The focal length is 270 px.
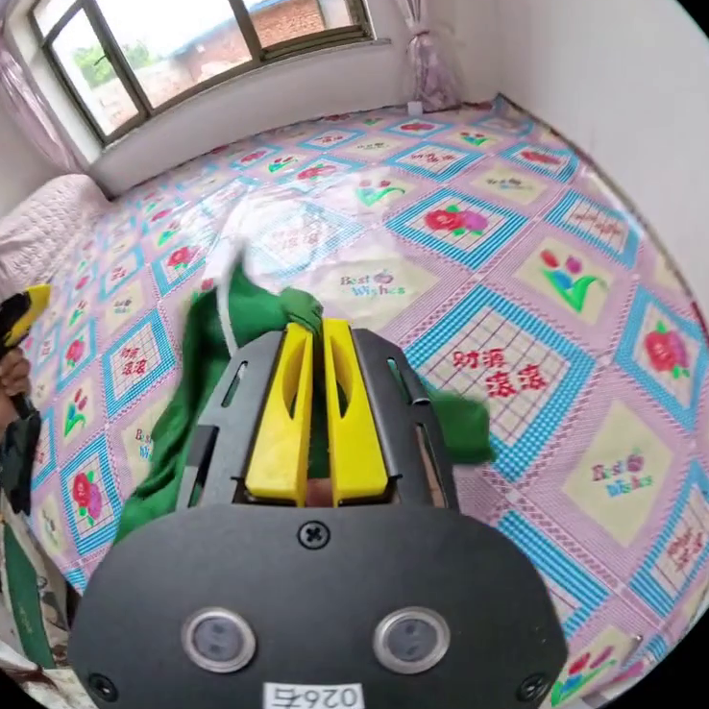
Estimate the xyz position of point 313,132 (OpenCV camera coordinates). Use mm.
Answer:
(-170, -1061, 1015)

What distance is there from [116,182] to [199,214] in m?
1.48

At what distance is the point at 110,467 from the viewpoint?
39.0 cm

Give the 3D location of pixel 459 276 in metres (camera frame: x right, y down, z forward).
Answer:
(0.200, -0.143, 0.478)

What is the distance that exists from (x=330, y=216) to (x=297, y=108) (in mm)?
1044

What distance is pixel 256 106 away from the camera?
1000 mm

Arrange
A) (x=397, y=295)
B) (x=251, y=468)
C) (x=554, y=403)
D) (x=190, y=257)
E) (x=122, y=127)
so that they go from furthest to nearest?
1. (x=122, y=127)
2. (x=190, y=257)
3. (x=397, y=295)
4. (x=554, y=403)
5. (x=251, y=468)

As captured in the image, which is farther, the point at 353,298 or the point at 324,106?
the point at 324,106

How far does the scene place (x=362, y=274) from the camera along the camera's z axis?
0.52 m

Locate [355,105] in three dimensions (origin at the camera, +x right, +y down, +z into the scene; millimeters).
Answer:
(47, -1272, 1029)

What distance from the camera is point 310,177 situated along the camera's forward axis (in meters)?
0.77

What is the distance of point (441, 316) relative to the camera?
444mm

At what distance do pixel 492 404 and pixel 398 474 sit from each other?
1.157 feet

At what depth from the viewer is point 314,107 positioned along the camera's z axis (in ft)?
3.40

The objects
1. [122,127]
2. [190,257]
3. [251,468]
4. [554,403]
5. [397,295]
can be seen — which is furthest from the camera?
[122,127]

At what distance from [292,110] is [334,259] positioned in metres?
1.22

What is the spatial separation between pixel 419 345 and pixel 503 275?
226mm

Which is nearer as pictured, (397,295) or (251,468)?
(251,468)

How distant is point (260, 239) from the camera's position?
0.64m

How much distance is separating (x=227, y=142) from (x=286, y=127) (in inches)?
15.32

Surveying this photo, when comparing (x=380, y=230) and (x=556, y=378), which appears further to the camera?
(x=380, y=230)

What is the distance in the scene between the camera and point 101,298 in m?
0.69

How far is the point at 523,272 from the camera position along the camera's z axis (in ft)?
1.49
